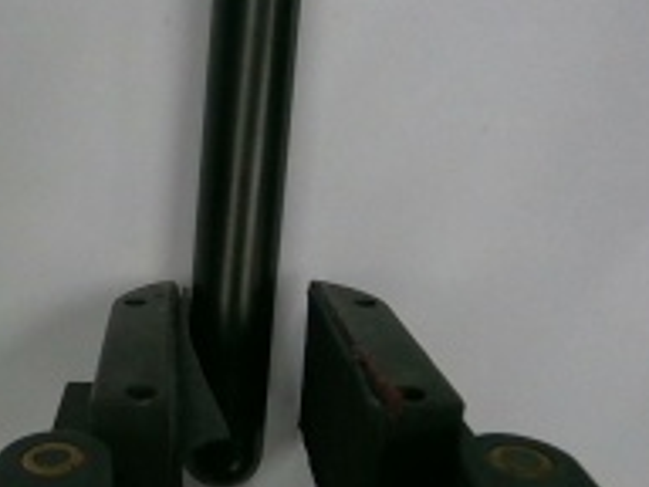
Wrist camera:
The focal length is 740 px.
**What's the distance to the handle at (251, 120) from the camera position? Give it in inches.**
approx. 3.5 inches

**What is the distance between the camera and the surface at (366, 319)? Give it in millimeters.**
approx. 88 millimeters

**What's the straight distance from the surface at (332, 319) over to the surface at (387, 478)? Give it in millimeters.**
approx. 24 millimeters

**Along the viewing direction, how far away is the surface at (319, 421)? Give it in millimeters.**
approx. 91 millimeters

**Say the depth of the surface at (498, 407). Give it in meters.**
approx. 0.123 meters

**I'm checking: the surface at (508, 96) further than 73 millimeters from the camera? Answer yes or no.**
yes

